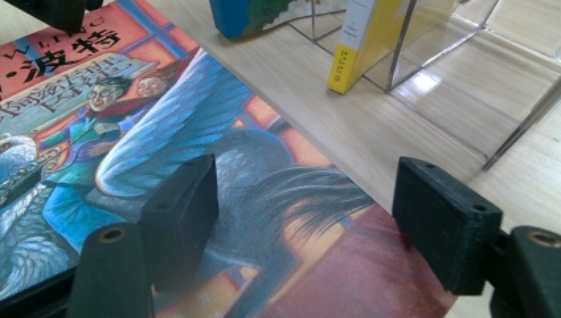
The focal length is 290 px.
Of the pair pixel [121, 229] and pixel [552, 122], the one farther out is pixel [552, 122].
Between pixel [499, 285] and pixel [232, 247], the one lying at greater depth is pixel [232, 247].
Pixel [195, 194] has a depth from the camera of 72 mm.
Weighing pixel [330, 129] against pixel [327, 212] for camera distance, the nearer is pixel [327, 212].
